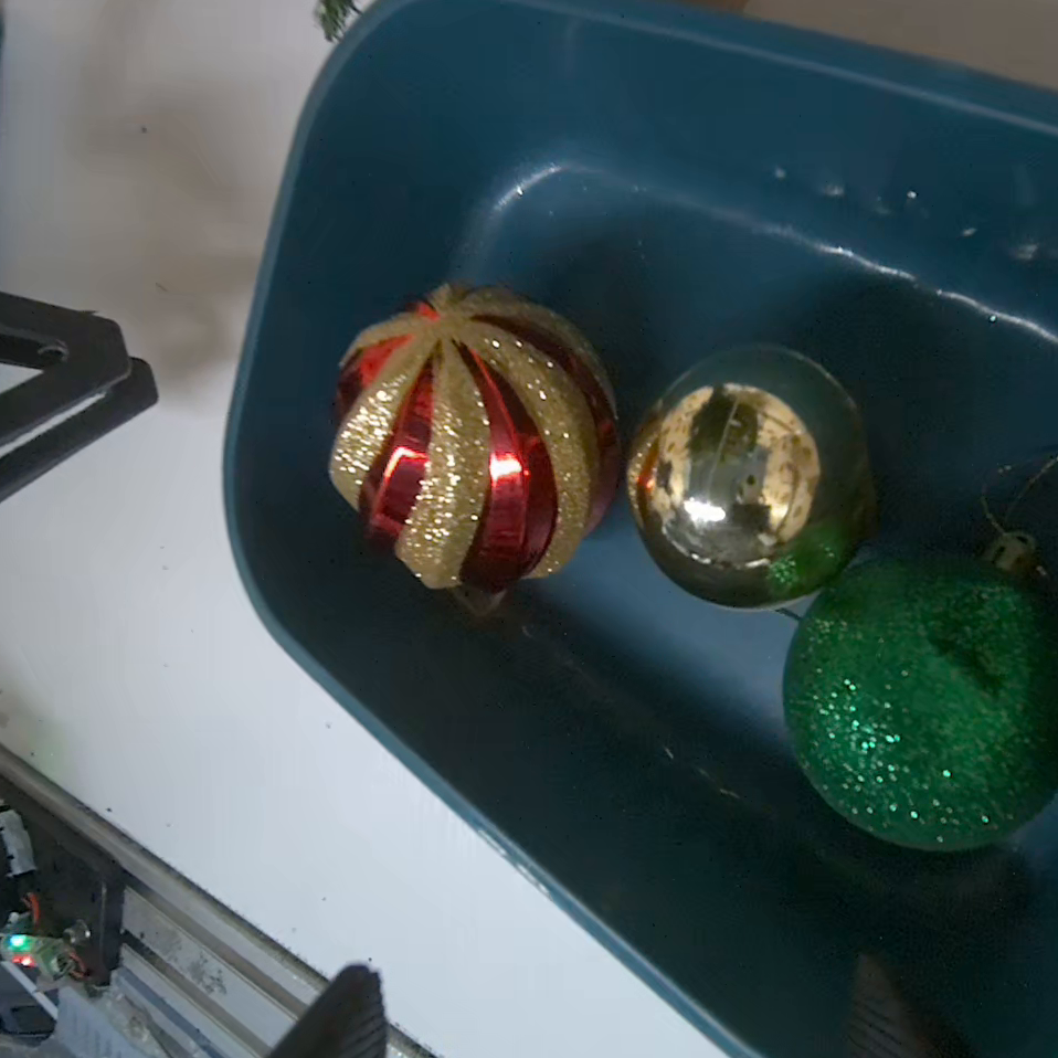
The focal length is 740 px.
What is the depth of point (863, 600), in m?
0.15
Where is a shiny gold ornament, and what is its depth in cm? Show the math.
Position in the image: (750, 465)
Edge pixels: (629, 501), (867, 454)
Apparent size = √((867 − 629)² + (501 − 454)²) = 243 px
True size ≈ 5.1 cm
Distance = focal length × true size / apparent size = 740 × 5.1 / 243 = 15.5 cm
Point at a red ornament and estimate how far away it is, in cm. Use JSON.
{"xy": [477, 442], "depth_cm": 16.9}
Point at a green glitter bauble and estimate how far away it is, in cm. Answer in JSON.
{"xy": [933, 699], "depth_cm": 14.2}
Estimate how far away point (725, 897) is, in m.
0.19
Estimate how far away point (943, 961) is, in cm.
17.7
